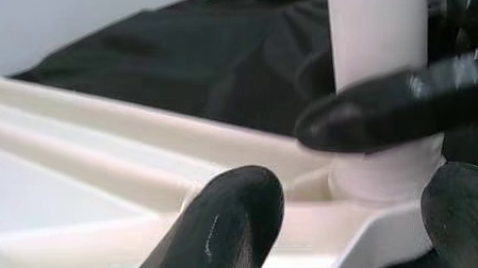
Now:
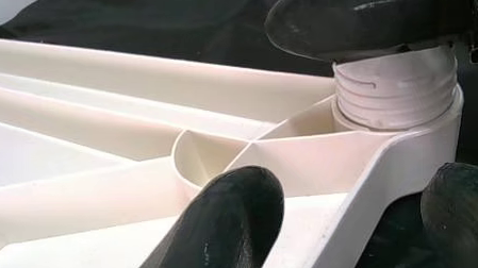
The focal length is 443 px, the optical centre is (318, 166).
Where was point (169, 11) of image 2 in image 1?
[180, 64]
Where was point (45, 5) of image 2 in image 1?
[66, 54]
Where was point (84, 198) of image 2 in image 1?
[97, 242]
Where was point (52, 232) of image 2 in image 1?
out of view
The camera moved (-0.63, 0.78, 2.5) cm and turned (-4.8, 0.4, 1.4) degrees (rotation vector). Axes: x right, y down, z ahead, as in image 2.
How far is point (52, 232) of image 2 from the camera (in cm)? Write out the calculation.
In image 1: out of view, so can't triangulate
Depth by eye ≈ 20.2 cm
